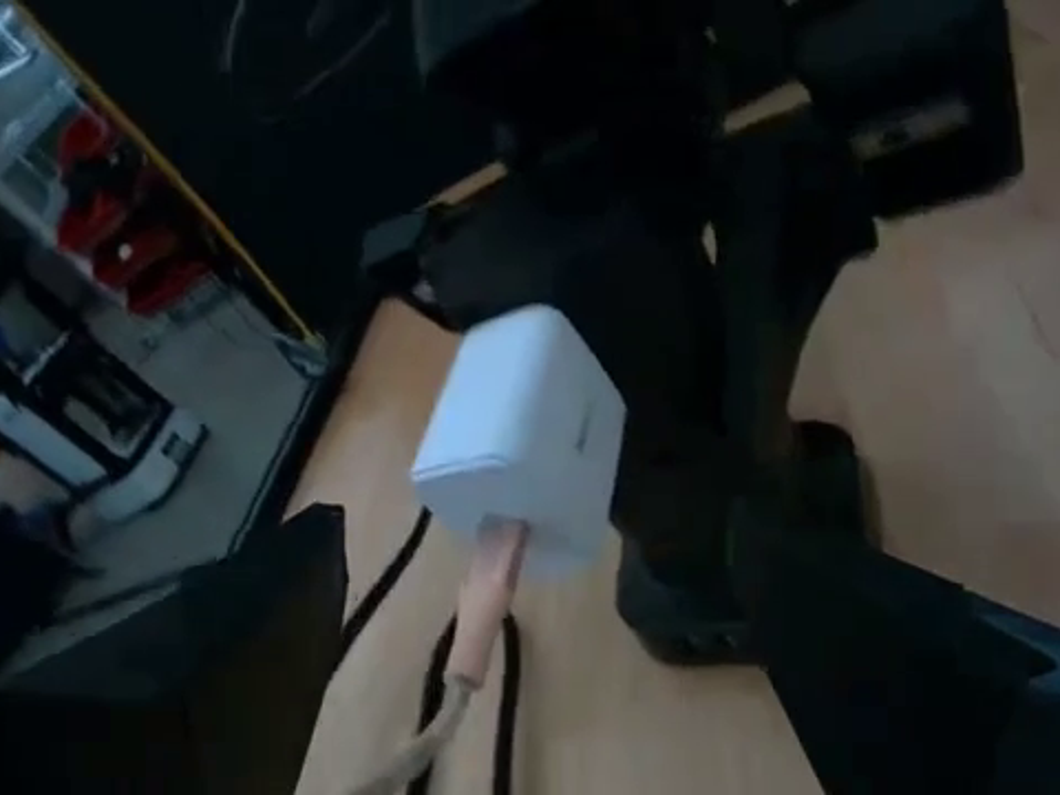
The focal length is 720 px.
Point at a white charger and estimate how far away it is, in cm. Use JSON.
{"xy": [517, 442], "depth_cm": 13.7}
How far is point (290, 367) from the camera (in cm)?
341.3
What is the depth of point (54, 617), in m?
3.04
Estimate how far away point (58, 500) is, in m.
3.40
